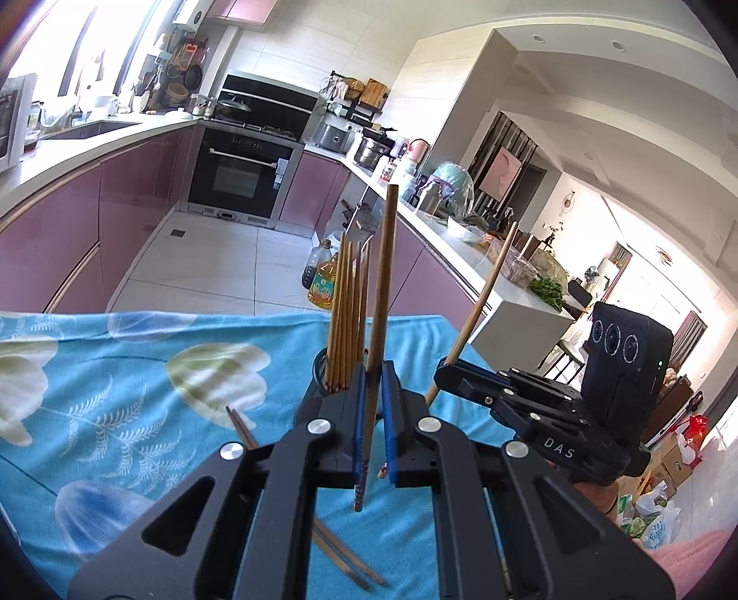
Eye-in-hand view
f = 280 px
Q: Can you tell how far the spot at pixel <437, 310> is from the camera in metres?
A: 0.960
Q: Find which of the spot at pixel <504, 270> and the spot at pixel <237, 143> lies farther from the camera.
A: spot at pixel <237, 143>
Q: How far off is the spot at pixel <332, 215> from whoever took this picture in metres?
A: 2.173
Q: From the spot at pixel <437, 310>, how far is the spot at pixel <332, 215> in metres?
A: 1.499
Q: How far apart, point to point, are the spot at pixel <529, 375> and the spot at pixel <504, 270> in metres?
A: 0.829
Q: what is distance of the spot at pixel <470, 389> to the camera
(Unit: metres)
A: 0.168
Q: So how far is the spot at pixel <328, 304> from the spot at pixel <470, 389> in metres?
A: 1.627
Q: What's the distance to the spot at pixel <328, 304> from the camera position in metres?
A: 1.761
